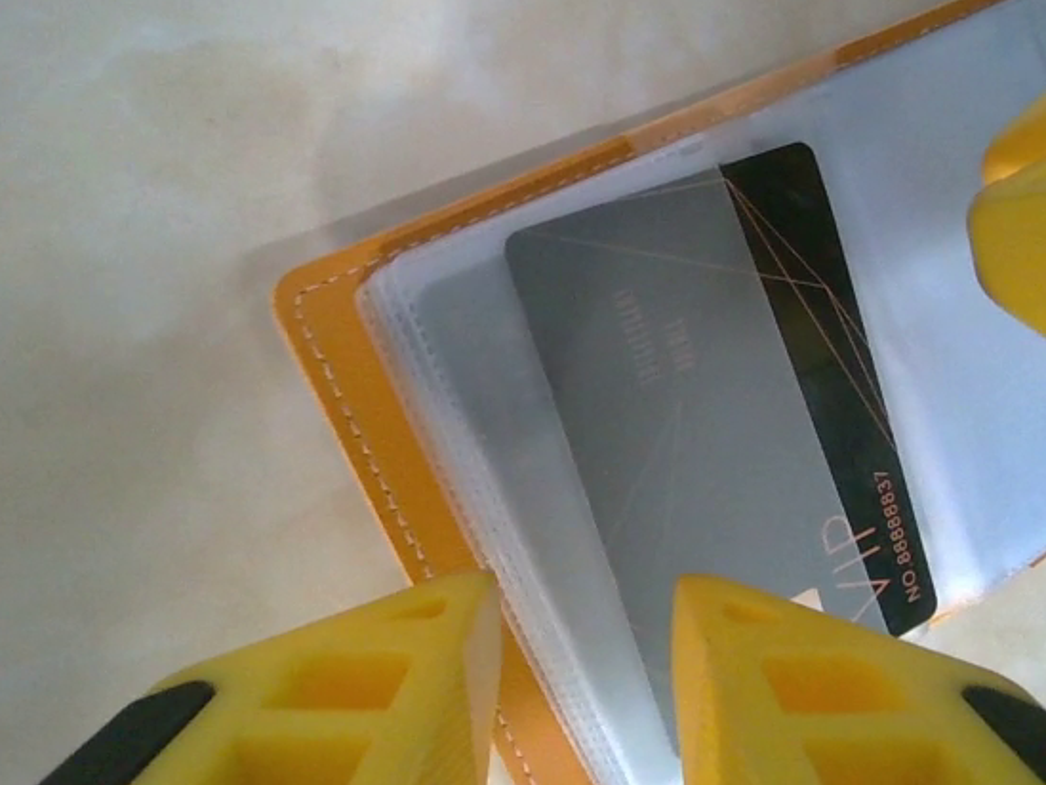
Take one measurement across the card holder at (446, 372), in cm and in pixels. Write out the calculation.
True size ≈ 8.7 cm
Edges: (672, 114), (870, 595)
Size in the image = √((870 - 672)² + (595 - 114)²) = 520 px
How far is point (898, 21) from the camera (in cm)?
13.7
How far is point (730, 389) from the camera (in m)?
0.12
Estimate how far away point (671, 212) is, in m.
0.11
